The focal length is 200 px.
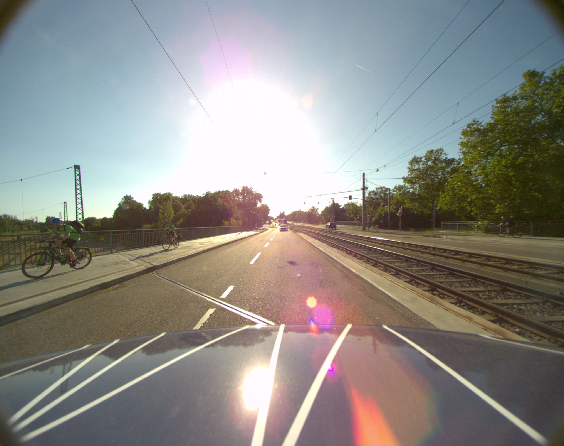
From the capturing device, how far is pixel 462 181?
1967cm

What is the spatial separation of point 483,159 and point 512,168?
2.92m

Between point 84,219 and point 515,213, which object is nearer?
point 515,213

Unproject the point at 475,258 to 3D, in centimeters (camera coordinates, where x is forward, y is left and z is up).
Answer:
(805, -783, -135)

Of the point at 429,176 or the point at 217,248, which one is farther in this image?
the point at 429,176

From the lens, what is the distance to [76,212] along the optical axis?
1886cm

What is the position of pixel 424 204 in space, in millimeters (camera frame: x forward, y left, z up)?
(41214, -29443, 4332)

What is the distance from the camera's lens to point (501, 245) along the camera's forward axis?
14389mm

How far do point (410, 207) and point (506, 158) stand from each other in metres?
25.0

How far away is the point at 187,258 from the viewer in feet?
31.4

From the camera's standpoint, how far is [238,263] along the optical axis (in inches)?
343

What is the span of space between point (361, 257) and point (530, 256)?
28.4 ft

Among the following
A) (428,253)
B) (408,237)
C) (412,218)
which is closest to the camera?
(428,253)

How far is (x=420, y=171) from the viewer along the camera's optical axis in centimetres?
3697

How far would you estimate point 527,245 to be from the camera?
42.3 feet

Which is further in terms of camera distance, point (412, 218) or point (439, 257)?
point (412, 218)

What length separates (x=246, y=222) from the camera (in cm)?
4899

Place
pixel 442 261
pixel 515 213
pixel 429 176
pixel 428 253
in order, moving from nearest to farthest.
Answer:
pixel 442 261 < pixel 428 253 < pixel 515 213 < pixel 429 176

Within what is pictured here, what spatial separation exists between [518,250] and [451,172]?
29.4 m

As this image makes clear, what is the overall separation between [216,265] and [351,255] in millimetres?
6292

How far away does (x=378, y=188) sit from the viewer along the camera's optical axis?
77201 millimetres

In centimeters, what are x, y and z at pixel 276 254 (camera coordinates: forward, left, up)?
(1081, 34, -161)

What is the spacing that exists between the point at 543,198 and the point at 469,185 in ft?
16.5
